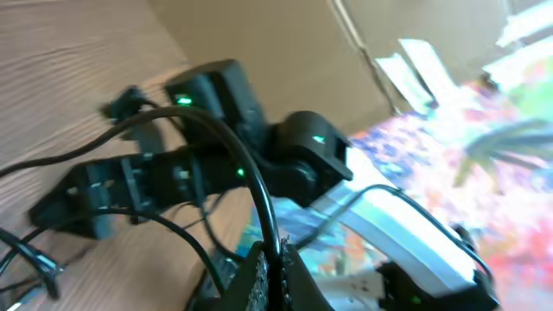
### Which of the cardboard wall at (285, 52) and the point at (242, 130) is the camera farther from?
the cardboard wall at (285, 52)

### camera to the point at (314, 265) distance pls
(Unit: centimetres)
126.4 cm

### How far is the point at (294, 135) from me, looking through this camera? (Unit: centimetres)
24.5 cm

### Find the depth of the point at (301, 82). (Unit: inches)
31.8 in

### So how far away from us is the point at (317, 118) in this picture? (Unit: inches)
10.9 in

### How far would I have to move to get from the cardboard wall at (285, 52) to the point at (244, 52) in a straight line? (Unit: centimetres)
11.7 cm

